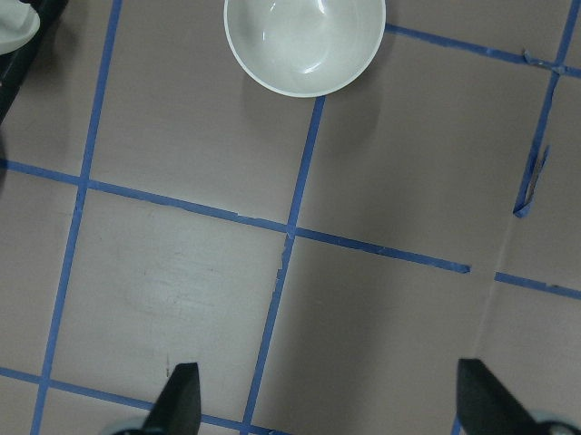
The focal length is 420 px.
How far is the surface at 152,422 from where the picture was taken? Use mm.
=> Around 111 millimeters
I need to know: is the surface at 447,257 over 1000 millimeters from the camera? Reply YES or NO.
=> NO
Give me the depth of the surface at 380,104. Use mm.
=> Around 461 millimeters
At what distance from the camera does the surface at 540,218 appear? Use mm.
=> Around 469 millimeters
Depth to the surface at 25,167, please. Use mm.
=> Around 469 millimeters
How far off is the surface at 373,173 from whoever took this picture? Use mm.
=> Around 467 millimeters
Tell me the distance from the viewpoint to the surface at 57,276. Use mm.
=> Around 479 millimeters
